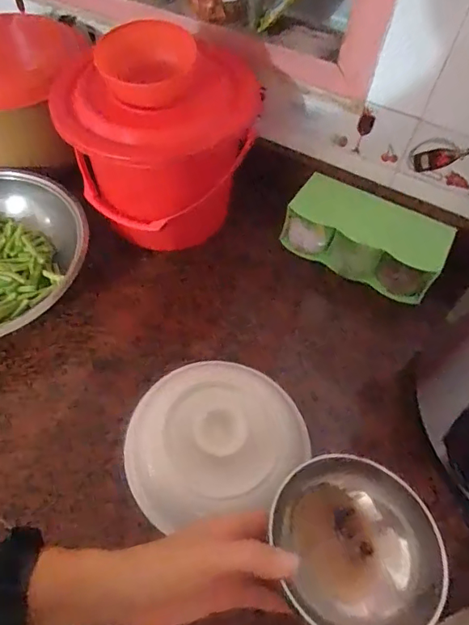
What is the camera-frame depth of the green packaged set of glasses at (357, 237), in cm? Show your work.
Edge pixels: (286, 208), (441, 270)
Real size parallel to the image plane ≈ 22.4 cm
Size in the image = √((441 − 286)² + (270 − 208)²) = 167 px
Focal length ≈ 490 px
Distance from the camera = focal length × real size ÷ size in the image = 490 × 22.4 ÷ 167 = 65.7 cm
